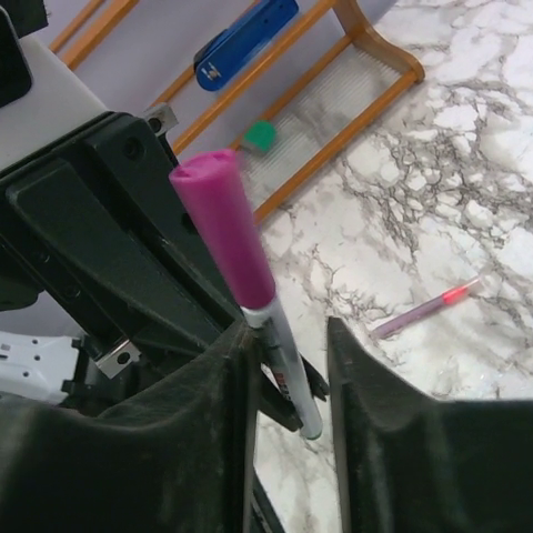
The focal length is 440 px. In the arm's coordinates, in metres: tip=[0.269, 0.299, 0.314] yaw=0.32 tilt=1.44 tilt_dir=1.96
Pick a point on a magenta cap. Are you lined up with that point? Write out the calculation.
Magenta cap: at (207, 182)
Going straight down, the gripper lands at: (474, 451)
Gap right in the picture ≈ 0.030 m, after correcting for the viewing angle (in raw pixels, the point is left of the landing spot)
Gap up in the picture ≈ -0.009 m, after correcting for the viewing angle (in raw pixels, the point is above the landing spot)
Picture right, in the arm's axes = (cos(yaw), sin(yaw)) = (cos(0.32), sin(0.32)) = (0.949, 0.315)
Picture up, in the arm's axes = (-sin(yaw), cos(yaw)) = (-0.315, 0.949)
Move = gap right × picture right + gap up × picture up = 0.030 × (0.949, 0.315) + (-0.009) × (-0.315, 0.949) = (0.031, 0.001) m
Target = tip + move = (0.269, 0.299) + (0.031, 0.001) = (0.300, 0.300) m
Distance to move = √(0.031² + 0.001²) = 0.031 m
Lined up (within 0.02 m)? 0.031 ≥ 0.02, so no
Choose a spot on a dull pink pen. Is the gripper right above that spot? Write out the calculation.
Dull pink pen: at (451, 297)
Going straight down, the gripper lands at: (474, 451)
Gap right in the picture ≈ 0.009 m, after correcting for the viewing angle (in raw pixels, the point is left of the landing spot)
Gap up in the picture ≈ 0.144 m
Picture right, in the arm's axes = (cos(yaw), sin(yaw)) = (cos(0.32), sin(0.32)) = (0.949, 0.315)
Picture up, in the arm's axes = (-sin(yaw), cos(yaw)) = (-0.315, 0.949)
Move = gap right × picture right + gap up × picture up = 0.009 × (0.949, 0.315) + 0.144 × (-0.315, 0.949) = (-0.037, 0.139) m
Target = tip + move = (0.269, 0.299) + (-0.037, 0.139) = (0.232, 0.438) m
Distance to move = √((-0.037)² + 0.139²) = 0.144 m
Lined up (within 0.02 m)? 0.144 ≥ 0.02, so no
